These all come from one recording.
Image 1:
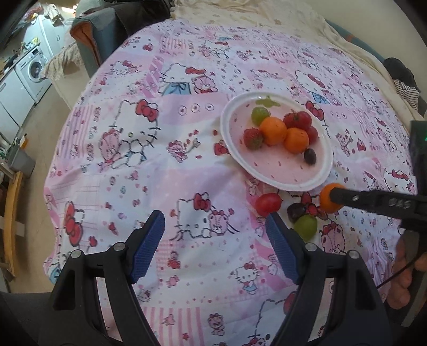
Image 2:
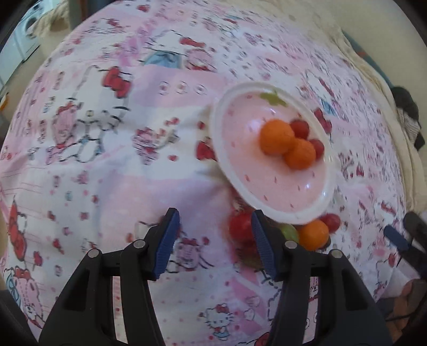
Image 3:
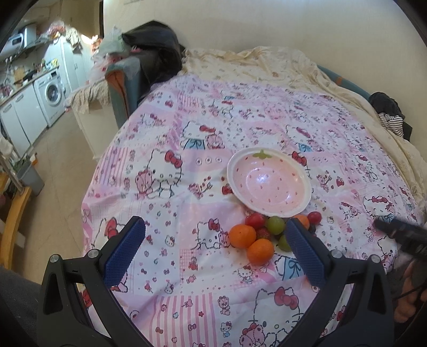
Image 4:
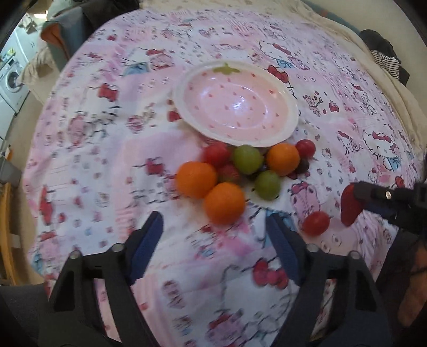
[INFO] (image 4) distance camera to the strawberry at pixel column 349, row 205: 12 cm
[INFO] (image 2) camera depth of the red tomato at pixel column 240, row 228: 14 cm
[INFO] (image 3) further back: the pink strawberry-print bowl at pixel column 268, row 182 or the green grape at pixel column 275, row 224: The pink strawberry-print bowl
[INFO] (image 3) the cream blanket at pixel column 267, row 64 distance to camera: 113 cm
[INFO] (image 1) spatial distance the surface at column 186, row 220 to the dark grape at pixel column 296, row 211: 14 cm
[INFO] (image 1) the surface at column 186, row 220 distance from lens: 18 cm
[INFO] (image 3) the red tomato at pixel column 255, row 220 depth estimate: 26 cm
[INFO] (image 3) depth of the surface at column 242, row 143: 43 cm
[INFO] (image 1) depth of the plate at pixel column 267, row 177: 21 cm
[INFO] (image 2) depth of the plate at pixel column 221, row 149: 15 cm
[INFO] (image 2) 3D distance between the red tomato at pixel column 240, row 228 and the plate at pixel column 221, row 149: 7 cm
